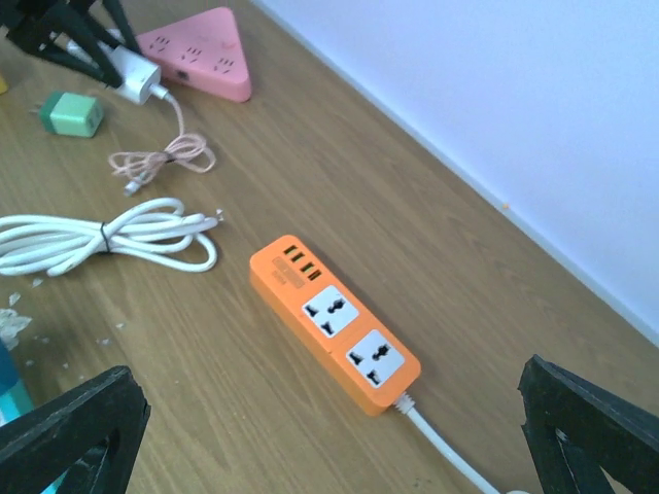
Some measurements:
**From the camera, how far is the spot at pixel 637,55 in centimetres? Roughly is fine. Return JSON.**
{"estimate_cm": 30}

**Figure out the depth difference between the spot at pixel 413,201 and the closer spot at pixel 96,281
Answer in centimetres. Roughly is fine. Return JSON.**
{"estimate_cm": 11}

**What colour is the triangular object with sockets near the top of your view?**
The triangular object is pink.

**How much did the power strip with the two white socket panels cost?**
Can't tell from the photo.

**How far does the orange power strip at 335,324 lie from the point of view of this shot in centimetres? Roughly is fine. Return JSON.**
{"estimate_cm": 31}

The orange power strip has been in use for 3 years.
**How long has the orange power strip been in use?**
It has been in use for 3 years.

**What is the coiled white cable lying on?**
A brown wood-grain surface.

**Based on this photo, what's the distance between the orange power strip at 335,324 and the spot at pixel 436,176 in centimetres? Roughly is fine. Return JSON.**
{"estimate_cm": 24}

